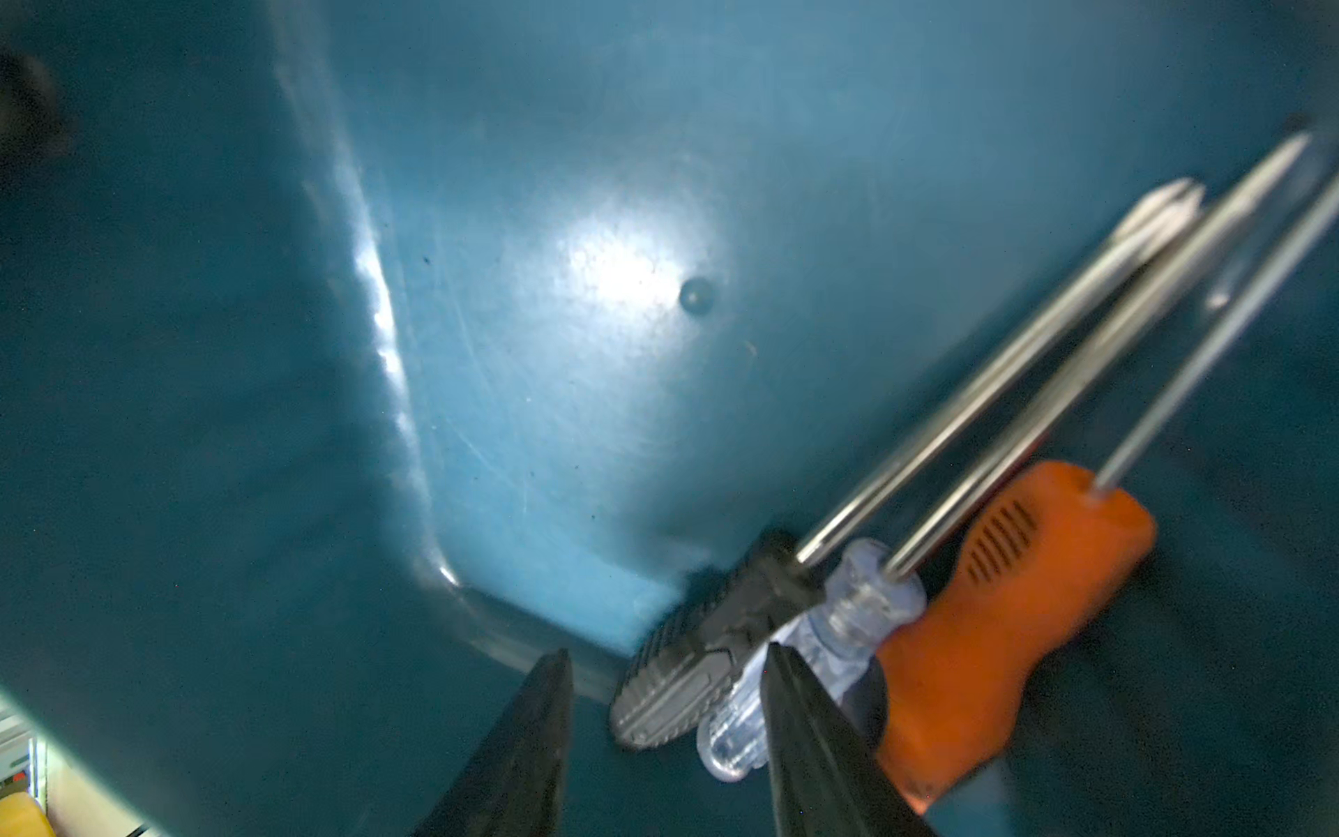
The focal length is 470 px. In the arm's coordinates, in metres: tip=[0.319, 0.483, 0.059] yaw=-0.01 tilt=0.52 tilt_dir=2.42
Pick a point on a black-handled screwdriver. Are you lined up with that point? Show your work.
Black-handled screwdriver: pixel (696, 651)
Spot straight below the gripper: (689, 640)
Error right in the image ≈ 0.002 m
Error up in the image ≈ -0.002 m
Image right, in the arm's axes = (cos(yaw), sin(yaw)) = (cos(-0.01), sin(-0.01)) = (1.000, -0.010)
Image up, in the arm's axes = (-sin(yaw), cos(yaw)) = (0.010, 1.000)
Move = error right × image right + error up × image up = 0.002 × (1.000, -0.010) + (-0.002) × (0.010, 1.000) = (0.002, -0.002) m
Goal = tip + move = (0.319, 0.483) + (0.002, -0.002) = (0.321, 0.481) m
Length of the move = √(0.002² + (-0.002)²) = 0.003 m
Lined up (within 0.02 m)? 0.003 < 0.02, so yes
